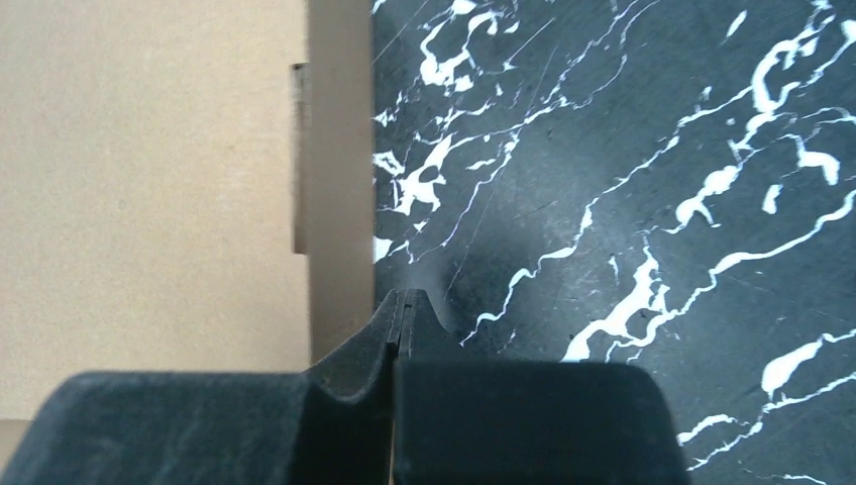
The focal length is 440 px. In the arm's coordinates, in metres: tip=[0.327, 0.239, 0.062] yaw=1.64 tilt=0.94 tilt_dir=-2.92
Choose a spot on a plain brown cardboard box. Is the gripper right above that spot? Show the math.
Plain brown cardboard box: at (152, 273)
Spot straight below the gripper: (427, 293)
Gap right in the image ≈ -0.133 m
Gap up in the image ≈ 0.008 m
Image right, in the arm's axes = (cos(yaw), sin(yaw)) = (cos(1.64), sin(1.64)) = (-0.069, 0.998)
Image up, in the arm's axes = (-sin(yaw), cos(yaw)) = (-0.998, -0.069)
Move = gap right × image right + gap up × image up = -0.133 × (-0.069, 0.998) + 0.008 × (-0.998, -0.069) = (0.001, -0.133) m
New position = tip + move = (0.327, 0.239) + (0.001, -0.133) = (0.328, 0.106) m
Distance to move = √(0.001² + (-0.133)²) = 0.133 m
Lined up (within 0.02 m)? 0.133 ≥ 0.02, so no
